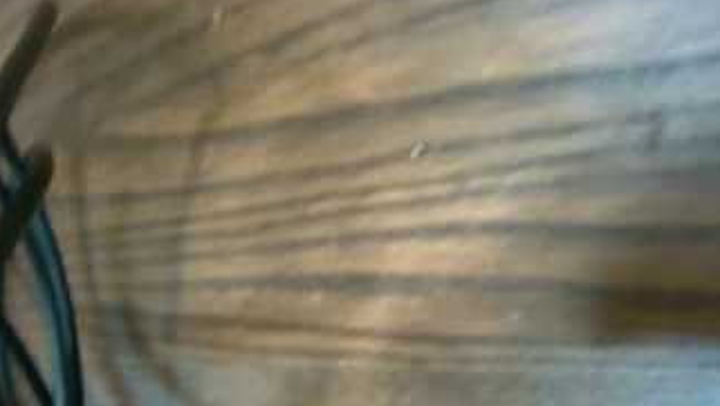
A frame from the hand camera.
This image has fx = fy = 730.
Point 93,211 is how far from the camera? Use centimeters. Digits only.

17.4

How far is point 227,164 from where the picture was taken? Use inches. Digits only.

5.7

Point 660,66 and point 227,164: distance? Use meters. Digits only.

0.081

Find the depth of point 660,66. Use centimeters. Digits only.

9.8

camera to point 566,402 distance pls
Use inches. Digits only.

4.6

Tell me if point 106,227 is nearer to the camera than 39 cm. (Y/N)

Y

